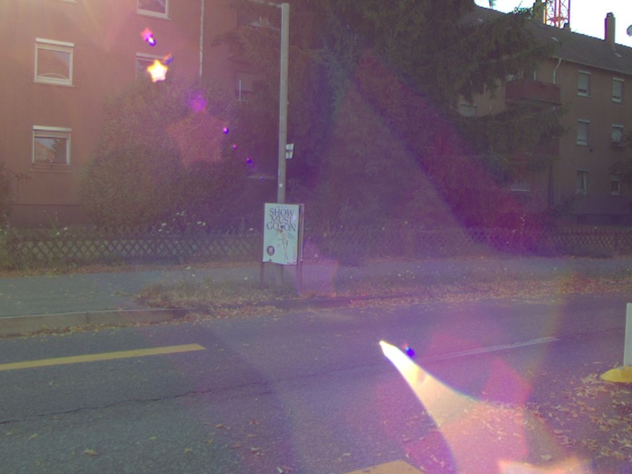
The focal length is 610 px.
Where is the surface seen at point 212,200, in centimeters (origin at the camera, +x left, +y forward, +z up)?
(290, 1687, 98)

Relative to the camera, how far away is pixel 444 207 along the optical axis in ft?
53.2

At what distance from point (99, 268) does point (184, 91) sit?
26.9ft

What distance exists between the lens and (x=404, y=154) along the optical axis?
1621 centimetres

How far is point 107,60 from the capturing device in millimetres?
20493

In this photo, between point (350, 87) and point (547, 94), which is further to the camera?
point (547, 94)

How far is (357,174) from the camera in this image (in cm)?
1769

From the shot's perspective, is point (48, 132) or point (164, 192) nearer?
point (164, 192)

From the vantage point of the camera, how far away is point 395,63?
16.0m

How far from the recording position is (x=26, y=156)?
19.2 meters

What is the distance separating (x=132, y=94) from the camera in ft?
55.3

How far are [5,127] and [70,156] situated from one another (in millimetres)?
2226

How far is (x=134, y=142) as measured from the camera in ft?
53.7

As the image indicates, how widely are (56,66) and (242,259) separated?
16421mm

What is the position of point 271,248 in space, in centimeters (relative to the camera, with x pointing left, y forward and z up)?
(66, 879, -16)

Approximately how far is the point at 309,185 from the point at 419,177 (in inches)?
119

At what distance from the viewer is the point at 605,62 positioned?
37764mm

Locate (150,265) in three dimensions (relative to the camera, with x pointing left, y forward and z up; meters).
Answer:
(2.99, 10.89, -0.48)

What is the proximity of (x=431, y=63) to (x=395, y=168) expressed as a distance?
3.01 m

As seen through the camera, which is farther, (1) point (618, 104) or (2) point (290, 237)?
(1) point (618, 104)

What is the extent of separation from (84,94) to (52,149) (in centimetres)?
208

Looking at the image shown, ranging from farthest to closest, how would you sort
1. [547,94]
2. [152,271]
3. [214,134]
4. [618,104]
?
[618,104] → [547,94] → [214,134] → [152,271]

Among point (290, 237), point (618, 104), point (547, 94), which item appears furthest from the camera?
point (618, 104)
